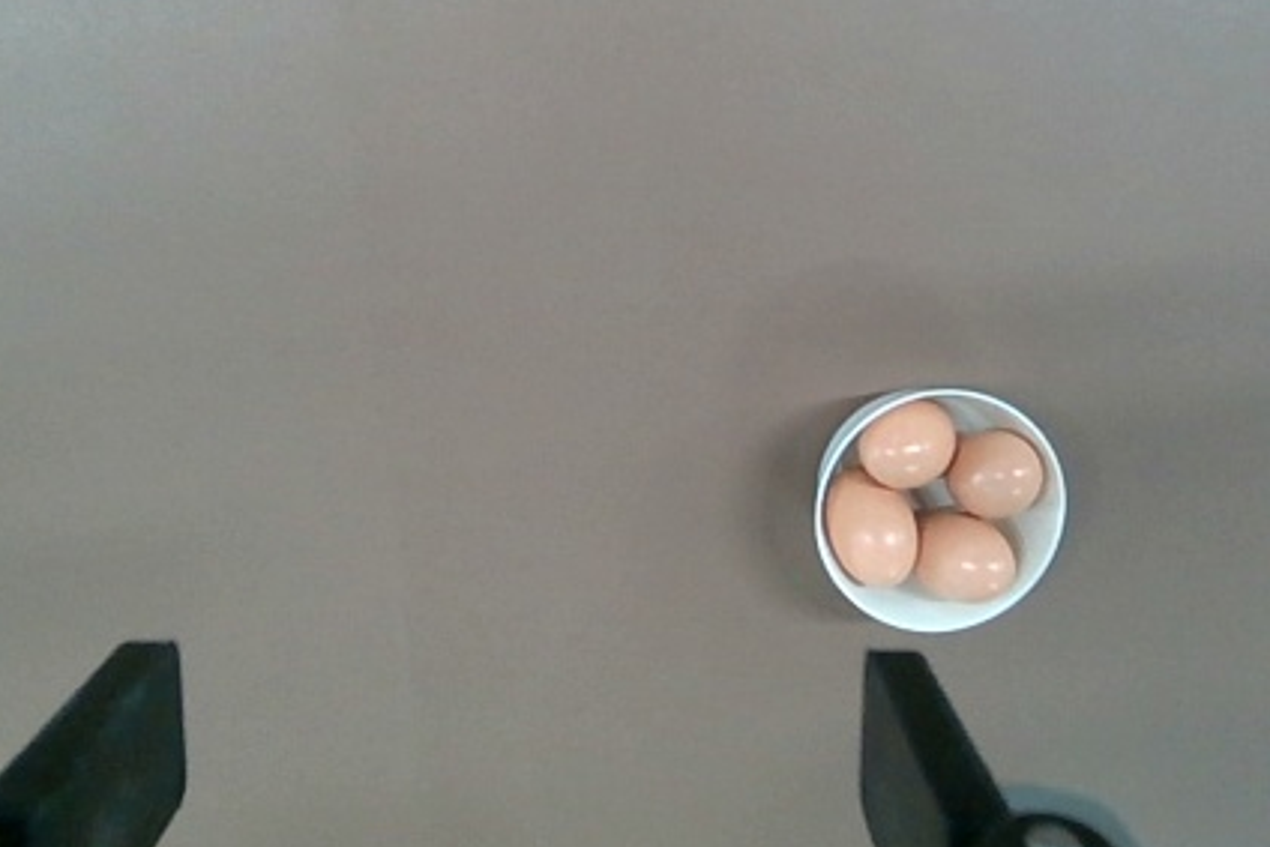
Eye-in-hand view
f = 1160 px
Is the egg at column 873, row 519 too wide for the fingers, given they open to 0.03 meters?
a: Yes
b: No
a: Yes
To move the bowl at column 912, row 609 onto the spot where the egg at column 873, row 519 is, which way and how far in camera left/right, up/down and forward/back?
a: 0.022 meters to the right, 0.046 meters up and 0.013 meters back
b: 0.022 meters to the left, 0.046 meters down and 0.013 meters back
c: 0.022 meters to the left, 0.046 meters up and 0.013 meters back
d: 0.022 meters to the right, 0.046 meters down and 0.013 meters back
c: 0.022 meters to the left, 0.046 meters up and 0.013 meters back
